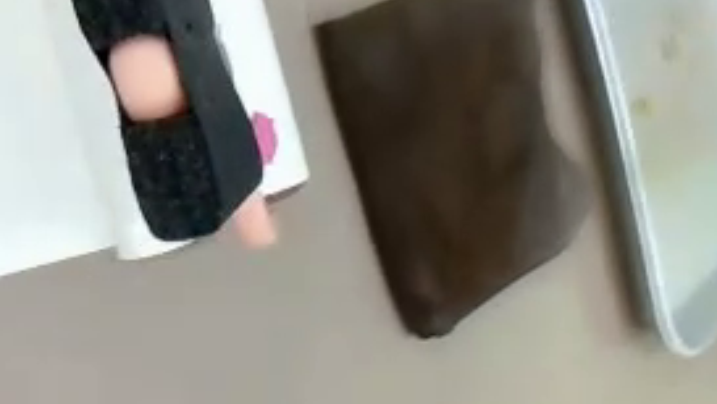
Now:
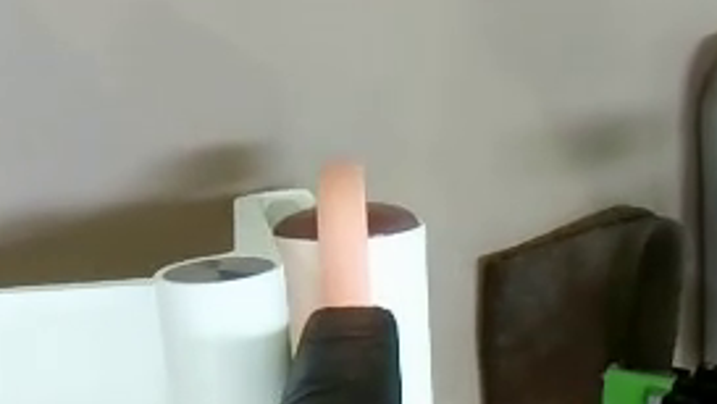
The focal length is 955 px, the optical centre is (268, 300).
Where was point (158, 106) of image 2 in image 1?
out of view
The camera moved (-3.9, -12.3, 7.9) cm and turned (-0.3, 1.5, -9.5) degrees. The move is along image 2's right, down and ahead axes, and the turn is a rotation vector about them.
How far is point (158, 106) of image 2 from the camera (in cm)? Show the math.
Match in image 1: out of view, so can't triangulate
Depth ≈ 26.4 cm
